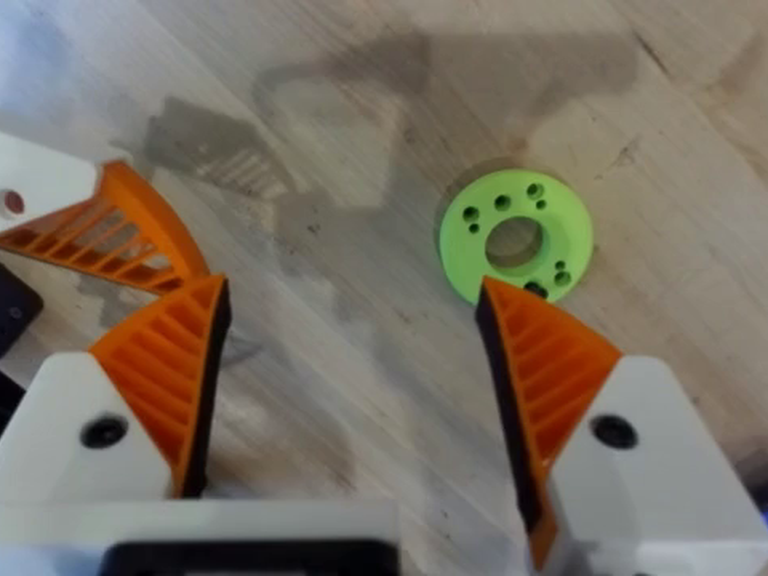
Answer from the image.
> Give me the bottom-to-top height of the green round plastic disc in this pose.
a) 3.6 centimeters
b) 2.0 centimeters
b
